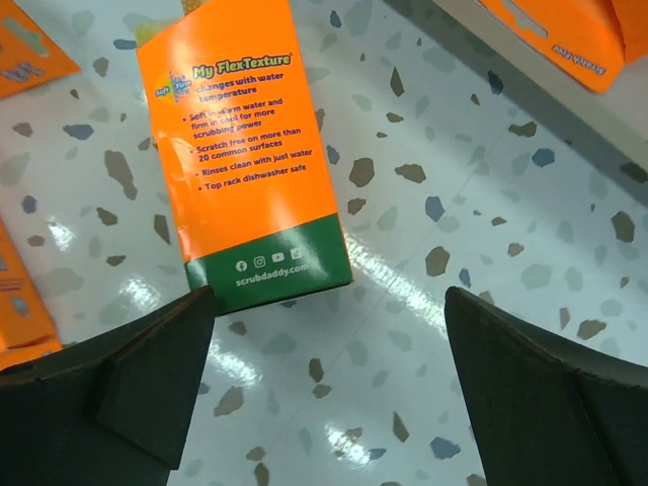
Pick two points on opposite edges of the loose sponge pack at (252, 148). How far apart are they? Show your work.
Actual size ≈ 6.4 cm
Endpoints: (164, 170), (319, 133)
Size in pixels = √((319 - 164)² + (170 - 133)²) = 159 px
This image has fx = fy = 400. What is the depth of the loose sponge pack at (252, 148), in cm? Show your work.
Distance from the camera = focal length · actual size / size in pixels = 400 · 6.4 / 159 = 16.1 cm
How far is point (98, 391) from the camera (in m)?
0.08
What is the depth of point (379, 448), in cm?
23.4
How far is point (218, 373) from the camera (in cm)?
22.5
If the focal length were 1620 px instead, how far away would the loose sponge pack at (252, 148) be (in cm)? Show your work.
Distance from the camera = focal length · actual size / size in pixels = 1620 · 6.4 / 159 = 65.2 cm
